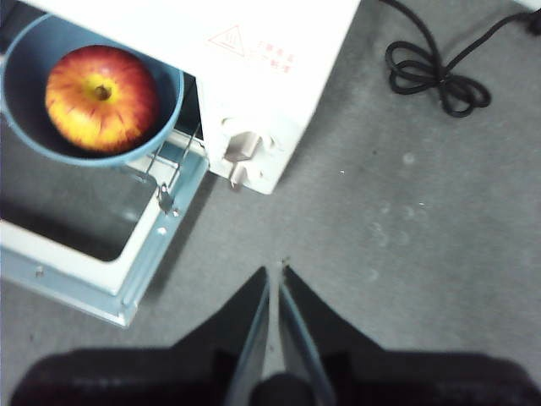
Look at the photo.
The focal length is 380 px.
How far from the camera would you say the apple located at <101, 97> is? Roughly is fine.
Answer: Roughly 10 in.
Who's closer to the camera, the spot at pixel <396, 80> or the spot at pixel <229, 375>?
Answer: The spot at pixel <229, 375>.
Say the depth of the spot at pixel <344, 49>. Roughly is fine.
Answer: Roughly 18 in.
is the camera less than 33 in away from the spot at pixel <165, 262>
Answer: Yes.
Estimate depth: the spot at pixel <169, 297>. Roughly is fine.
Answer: Roughly 15 in.
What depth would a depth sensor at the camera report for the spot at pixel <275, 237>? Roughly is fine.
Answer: Roughly 16 in.
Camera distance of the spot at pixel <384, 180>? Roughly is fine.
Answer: Roughly 17 in.
